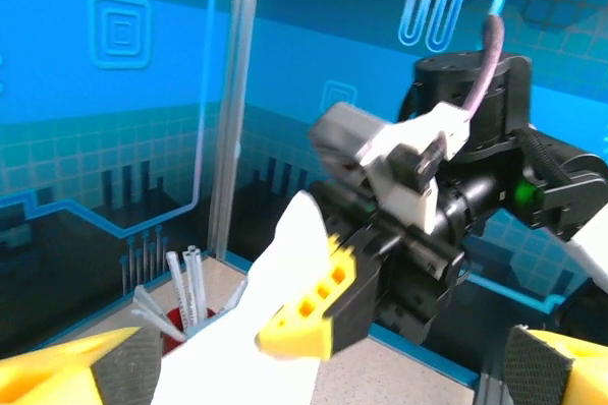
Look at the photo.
Up-down offset from the TCP line to the pale sheet at (225, 395), per the wrist camera?
9.3 cm down.
If I'm looking through this camera, how far away is the pale sheet at (225, 395)?
18.7 cm.
